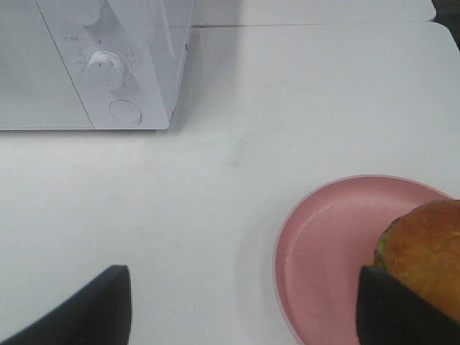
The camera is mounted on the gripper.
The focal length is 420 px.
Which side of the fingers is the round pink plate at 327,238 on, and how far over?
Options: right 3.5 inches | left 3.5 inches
right 3.5 inches
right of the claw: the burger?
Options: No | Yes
Yes
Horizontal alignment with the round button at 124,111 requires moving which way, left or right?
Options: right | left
left
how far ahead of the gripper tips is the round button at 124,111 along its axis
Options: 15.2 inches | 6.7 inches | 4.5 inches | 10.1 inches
15.2 inches
